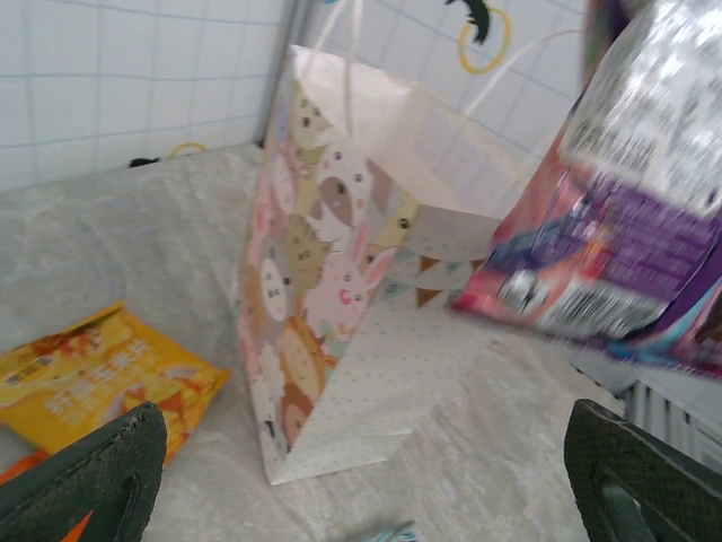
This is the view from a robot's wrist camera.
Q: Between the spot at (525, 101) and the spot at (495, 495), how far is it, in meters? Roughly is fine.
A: 0.48 m
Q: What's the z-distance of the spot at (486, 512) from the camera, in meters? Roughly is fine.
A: Close to 0.40 m.
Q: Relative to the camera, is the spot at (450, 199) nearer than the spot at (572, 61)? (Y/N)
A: Y
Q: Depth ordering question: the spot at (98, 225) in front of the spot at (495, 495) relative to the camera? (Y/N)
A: N
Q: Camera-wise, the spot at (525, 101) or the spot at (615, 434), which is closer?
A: The spot at (615, 434), I think.
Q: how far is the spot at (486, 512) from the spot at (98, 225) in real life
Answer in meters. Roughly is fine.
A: 0.50 m
